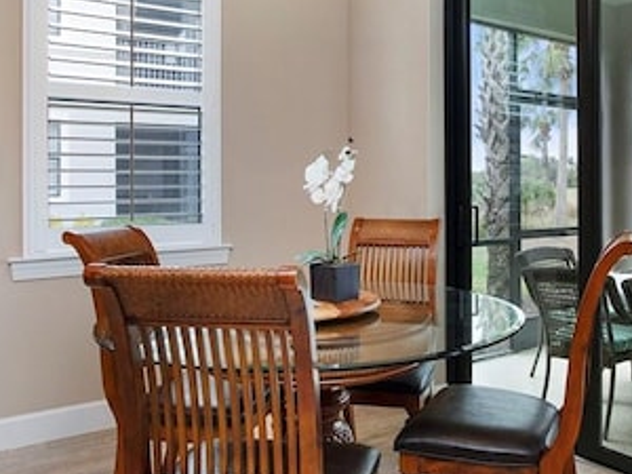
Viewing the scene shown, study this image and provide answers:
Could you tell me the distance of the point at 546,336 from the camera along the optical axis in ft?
10.2

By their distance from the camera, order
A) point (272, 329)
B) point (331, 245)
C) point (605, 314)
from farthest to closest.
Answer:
point (605, 314), point (331, 245), point (272, 329)

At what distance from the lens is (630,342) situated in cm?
271

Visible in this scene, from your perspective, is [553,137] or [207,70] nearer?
[553,137]

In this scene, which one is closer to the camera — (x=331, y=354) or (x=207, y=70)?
(x=331, y=354)

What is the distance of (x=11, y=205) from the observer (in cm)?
341

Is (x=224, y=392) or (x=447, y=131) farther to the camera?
(x=447, y=131)

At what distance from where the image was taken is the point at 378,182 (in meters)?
3.98

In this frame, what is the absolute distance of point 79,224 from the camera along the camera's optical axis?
3.54m

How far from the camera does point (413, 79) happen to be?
364cm

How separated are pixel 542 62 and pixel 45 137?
7.82ft

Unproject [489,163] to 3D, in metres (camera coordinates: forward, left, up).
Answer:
(3.44, -0.91, 0.38)

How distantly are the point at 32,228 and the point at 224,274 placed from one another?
94.3 inches

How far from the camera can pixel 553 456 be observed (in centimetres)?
189

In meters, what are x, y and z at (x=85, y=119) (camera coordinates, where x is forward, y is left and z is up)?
(3.51, 1.11, 0.59)

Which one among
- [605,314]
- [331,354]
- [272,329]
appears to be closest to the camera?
[272,329]

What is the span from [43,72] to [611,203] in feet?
8.81

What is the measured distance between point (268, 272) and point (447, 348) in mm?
712

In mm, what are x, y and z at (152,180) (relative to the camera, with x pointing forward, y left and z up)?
(3701, 828, 305)

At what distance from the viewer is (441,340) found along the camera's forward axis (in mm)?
1918

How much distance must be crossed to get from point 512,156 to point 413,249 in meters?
0.80

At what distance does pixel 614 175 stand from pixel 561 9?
81 cm

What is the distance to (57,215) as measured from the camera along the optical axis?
3.49m
